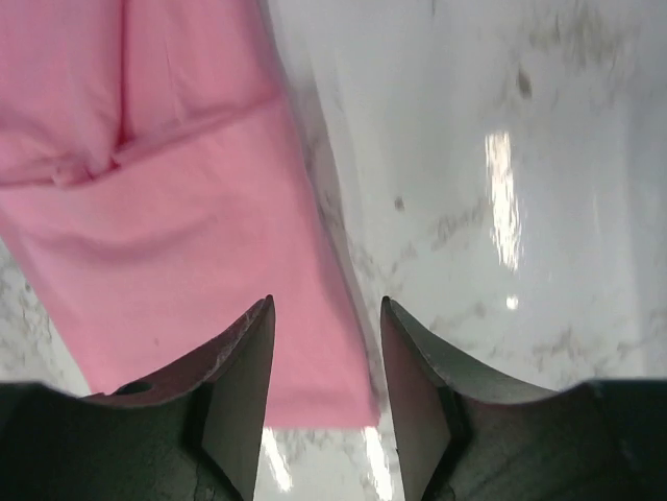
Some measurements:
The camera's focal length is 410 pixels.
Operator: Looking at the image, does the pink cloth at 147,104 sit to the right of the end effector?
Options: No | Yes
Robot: No
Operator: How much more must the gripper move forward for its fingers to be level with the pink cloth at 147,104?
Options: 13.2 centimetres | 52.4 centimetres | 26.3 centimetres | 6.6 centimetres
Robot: 13.2 centimetres
